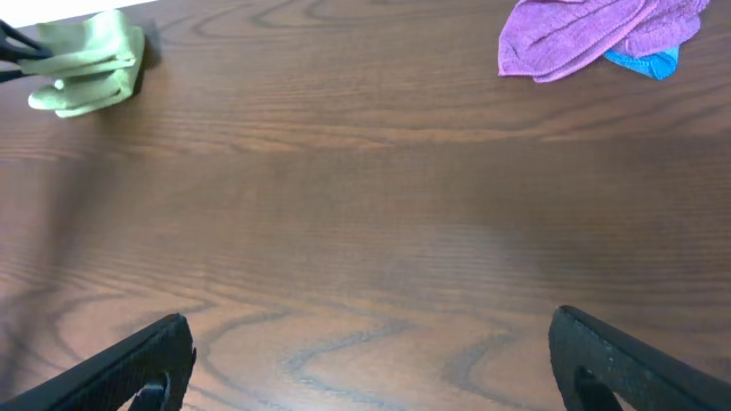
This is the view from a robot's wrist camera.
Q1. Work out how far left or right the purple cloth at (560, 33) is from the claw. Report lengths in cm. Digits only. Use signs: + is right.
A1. 19.1

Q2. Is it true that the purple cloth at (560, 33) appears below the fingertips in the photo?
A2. no

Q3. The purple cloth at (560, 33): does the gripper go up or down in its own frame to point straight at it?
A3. up

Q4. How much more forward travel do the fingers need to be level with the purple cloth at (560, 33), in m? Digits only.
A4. 0.324

